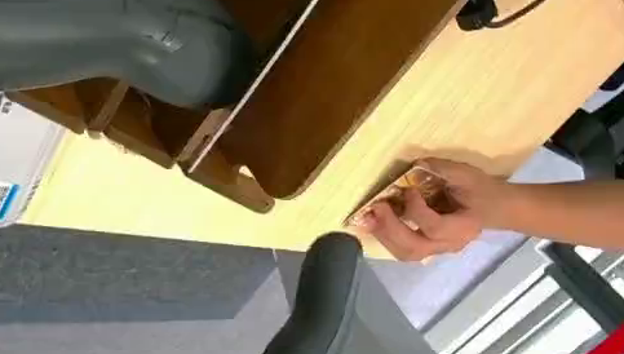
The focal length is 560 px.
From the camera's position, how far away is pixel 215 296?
2026mm

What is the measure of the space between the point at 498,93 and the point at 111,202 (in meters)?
0.322

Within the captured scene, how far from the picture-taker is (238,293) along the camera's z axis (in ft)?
6.903

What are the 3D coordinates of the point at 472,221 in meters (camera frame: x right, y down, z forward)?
(0.136, 0.040, 0.497)

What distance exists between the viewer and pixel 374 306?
1.369 m

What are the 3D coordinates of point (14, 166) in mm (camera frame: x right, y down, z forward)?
(-134, -5, 239)

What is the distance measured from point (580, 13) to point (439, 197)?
6.94 inches

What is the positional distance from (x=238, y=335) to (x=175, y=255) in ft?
2.507

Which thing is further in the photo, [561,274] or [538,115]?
[561,274]

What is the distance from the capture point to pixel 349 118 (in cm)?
16.5

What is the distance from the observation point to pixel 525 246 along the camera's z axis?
10.636 feet

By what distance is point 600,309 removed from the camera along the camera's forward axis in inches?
124.92

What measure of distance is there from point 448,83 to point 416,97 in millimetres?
29

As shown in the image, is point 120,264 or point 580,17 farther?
point 120,264

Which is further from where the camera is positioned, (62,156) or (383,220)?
(383,220)

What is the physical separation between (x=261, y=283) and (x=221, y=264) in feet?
0.909

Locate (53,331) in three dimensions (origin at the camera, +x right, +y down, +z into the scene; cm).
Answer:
(-83.6, 49.8, 168.8)

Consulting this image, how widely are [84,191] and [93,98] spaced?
0.569 feet

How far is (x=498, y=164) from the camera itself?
1.876 ft

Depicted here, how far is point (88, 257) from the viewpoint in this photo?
1532 millimetres

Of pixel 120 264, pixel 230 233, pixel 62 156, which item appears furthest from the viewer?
pixel 120 264

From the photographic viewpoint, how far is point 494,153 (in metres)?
0.550

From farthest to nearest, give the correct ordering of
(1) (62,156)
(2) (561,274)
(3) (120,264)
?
(2) (561,274) → (3) (120,264) → (1) (62,156)
